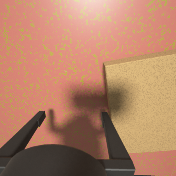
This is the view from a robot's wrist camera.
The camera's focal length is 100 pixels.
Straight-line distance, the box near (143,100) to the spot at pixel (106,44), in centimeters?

roughly 6.7 cm

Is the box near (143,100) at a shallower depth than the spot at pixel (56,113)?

yep

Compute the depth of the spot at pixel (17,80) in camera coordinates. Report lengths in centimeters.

Roughly 12.3 cm from the viewpoint.

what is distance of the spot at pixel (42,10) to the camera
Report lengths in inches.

Looks like 3.7 in.

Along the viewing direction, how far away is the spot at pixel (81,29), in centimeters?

Somewhere near 9.8 cm.

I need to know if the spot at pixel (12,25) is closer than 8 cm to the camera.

nope

